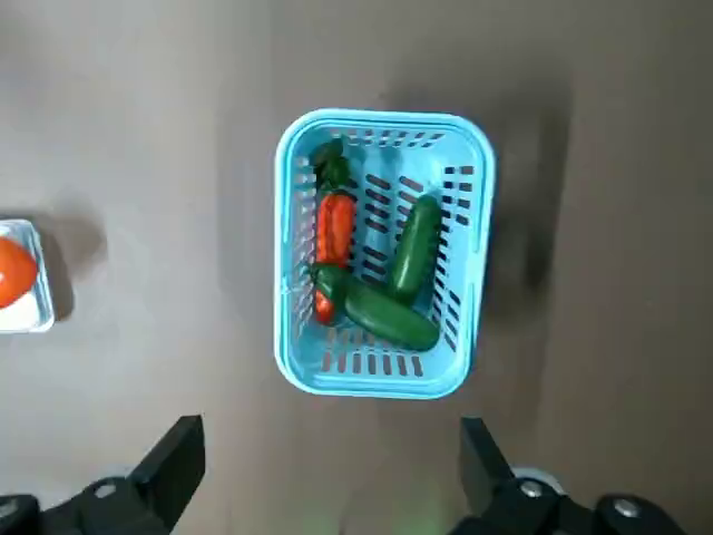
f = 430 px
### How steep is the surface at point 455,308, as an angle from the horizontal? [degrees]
86 degrees.

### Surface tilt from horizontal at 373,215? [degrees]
0 degrees.

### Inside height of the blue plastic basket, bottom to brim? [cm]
15 centimeters.

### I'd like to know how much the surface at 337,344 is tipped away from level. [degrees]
85 degrees.

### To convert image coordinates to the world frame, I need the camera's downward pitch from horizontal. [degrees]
78 degrees.

